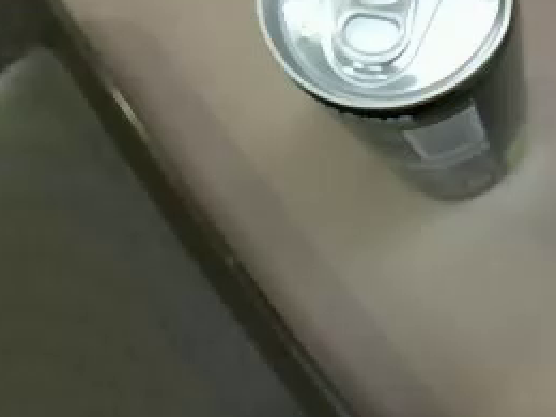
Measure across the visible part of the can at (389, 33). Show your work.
Real span ≈ 4.7 cm
Edge pixels: (268, 43), (516, 24)
Span in the image = √((516 − 268)² + (43 − 24)²) = 249 px
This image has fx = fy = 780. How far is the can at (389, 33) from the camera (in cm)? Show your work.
Distance = focal length × real span ÷ span in the image = 780 × 4.7 ÷ 249 = 14.7 cm
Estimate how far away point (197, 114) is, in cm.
26.9
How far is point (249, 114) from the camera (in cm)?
26.5
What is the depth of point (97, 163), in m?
0.269
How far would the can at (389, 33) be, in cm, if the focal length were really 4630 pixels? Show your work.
Distance = focal length × real span ÷ span in the image = 4630 × 4.7 ÷ 249 = 87.4 cm
